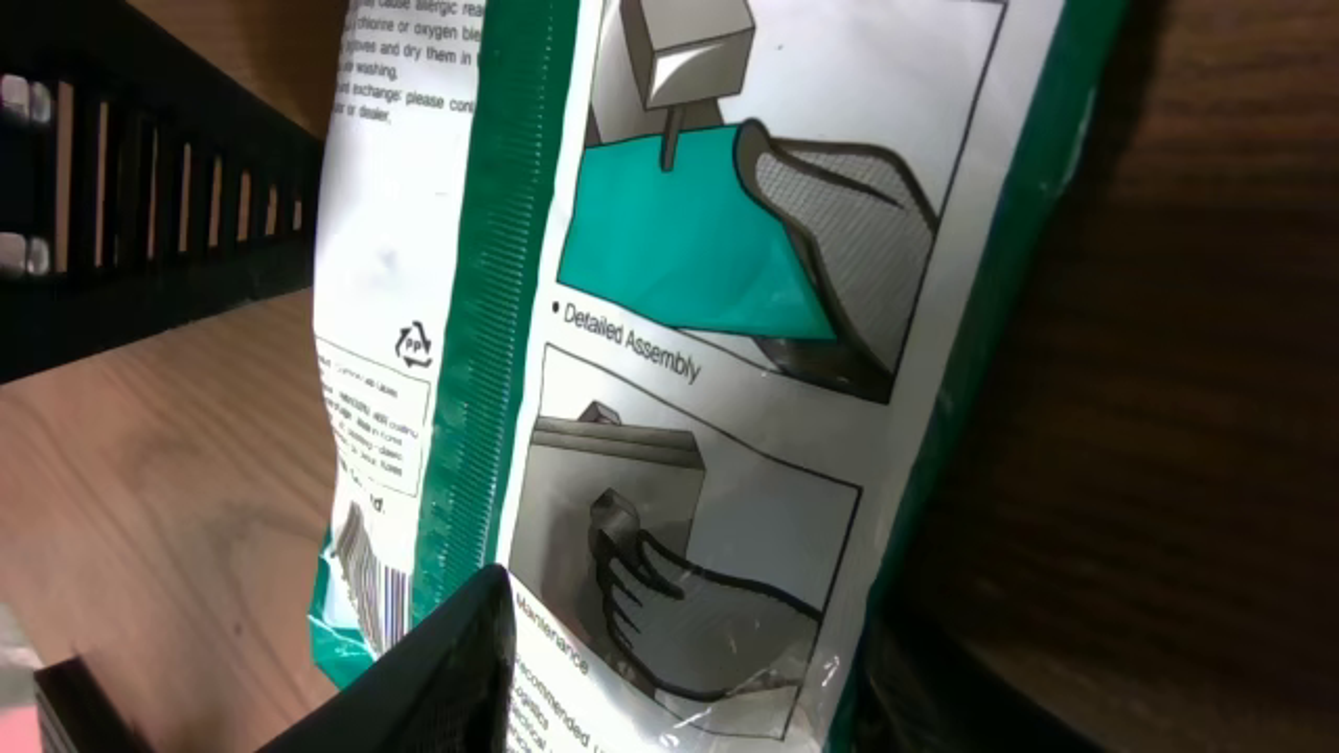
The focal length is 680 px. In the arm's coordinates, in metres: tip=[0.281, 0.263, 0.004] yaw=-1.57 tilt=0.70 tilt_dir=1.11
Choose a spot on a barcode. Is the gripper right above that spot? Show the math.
Barcode: pixel (379, 584)
Going straight down, the gripper lands at: (661, 622)
Gap right in the picture ~ -0.064 m
Gap up in the picture ~ -0.011 m, after correcting for the viewing angle (in raw pixels, the point is above the landing spot)
Picture right, in the arm's axes = (cos(yaw), sin(yaw)) = (cos(-1.57), sin(-1.57)) = (0.001, -1.000)
Picture up, in the arm's axes = (-sin(yaw), cos(yaw)) = (1.000, 0.001)
Move = gap right * picture right + gap up * picture up = -0.064 * (0.001, -1.000) + (-0.011) * (1.000, 0.001) = (-0.011, 0.064) m
Target = tip + move = (0.281, 0.263) + (-0.011, 0.064) = (0.270, 0.327) m
Distance to move = sqrt((-0.011)**2 + 0.064**2) = 0.065 m
Lined up (within 0.02 m)? 0.065 >= 0.02, so no
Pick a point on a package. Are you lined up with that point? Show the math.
Package: pixel (685, 206)
Going straight down, the gripper lands at: (661, 622)
Gap right in the picture ~ 0.004 m
Gap up in the picture ~ 0.056 m
Picture right, in the arm's axes = (cos(yaw), sin(yaw)) = (cos(-1.57), sin(-1.57)) = (0.001, -1.000)
Picture up, in the arm's axes = (-sin(yaw), cos(yaw)) = (1.000, 0.001)
Move = gap right * picture right + gap up * picture up = 0.004 * (0.001, -1.000) + 0.056 * (1.000, 0.001) = (0.056, -0.004) m
Target = tip + move = (0.281, 0.263) + (0.056, -0.004) = (0.337, 0.259) m
Distance to move = sqrt(0.056**2 + (-0.004)**2) = 0.056 m
Lined up (within 0.02 m)? 0.056 >= 0.02, so no
